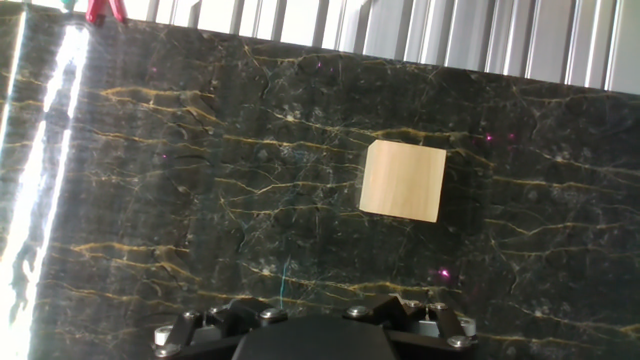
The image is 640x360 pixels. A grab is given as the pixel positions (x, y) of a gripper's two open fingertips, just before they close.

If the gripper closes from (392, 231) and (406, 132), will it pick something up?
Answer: Yes

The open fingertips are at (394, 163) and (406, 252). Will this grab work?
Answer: No

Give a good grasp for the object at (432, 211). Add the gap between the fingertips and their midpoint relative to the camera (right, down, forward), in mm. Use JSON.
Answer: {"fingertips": [[356, 175], [444, 188]], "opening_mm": 79, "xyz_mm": [69, 6, 399]}

